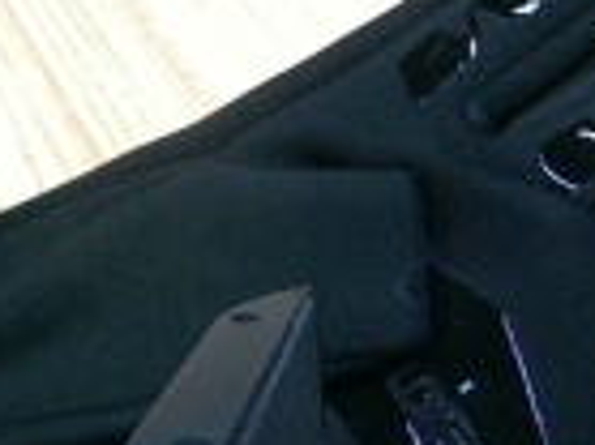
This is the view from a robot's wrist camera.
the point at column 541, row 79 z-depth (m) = 0.161
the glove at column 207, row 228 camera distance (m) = 0.142
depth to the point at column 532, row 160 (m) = 0.150
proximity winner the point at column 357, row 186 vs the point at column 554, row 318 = point at column 554, row 318
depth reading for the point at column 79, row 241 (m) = 0.142
